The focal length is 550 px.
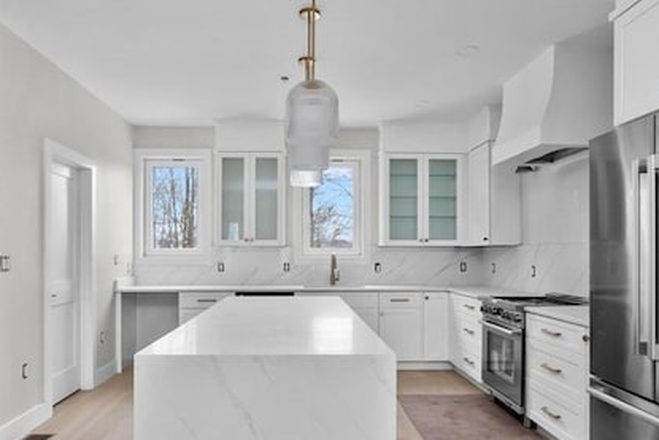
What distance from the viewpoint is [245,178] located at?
571 centimetres

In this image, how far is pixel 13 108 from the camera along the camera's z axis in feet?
11.3

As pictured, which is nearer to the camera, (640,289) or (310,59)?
(640,289)

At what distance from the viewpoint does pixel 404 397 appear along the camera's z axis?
14.6 feet

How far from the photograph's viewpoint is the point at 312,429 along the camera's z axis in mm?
1774

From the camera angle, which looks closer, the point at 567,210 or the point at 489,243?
the point at 567,210

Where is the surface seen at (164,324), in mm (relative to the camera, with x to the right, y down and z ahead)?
(-1734, 1103, 5668)

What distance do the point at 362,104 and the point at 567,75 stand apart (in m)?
1.82

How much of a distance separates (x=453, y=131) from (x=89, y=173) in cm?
351

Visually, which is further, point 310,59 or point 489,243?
point 489,243

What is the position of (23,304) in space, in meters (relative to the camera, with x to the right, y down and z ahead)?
(-1.96, 0.54, 3.44)

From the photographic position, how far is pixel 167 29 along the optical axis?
133 inches

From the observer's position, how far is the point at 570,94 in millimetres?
3691

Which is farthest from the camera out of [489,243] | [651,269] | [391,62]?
[489,243]

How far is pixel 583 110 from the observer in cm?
369

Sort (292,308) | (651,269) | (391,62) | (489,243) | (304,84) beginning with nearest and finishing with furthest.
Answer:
(651,269) → (304,84) → (292,308) → (391,62) → (489,243)

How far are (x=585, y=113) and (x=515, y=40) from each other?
663 millimetres

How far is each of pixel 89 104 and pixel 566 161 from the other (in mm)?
3882

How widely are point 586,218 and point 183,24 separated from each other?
3.01 metres

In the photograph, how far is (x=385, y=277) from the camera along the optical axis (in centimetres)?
595

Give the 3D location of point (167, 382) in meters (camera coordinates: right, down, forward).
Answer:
(-0.53, 0.53, 1.75)

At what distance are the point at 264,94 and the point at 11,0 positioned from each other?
2.09m

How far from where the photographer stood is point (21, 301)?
11.2ft
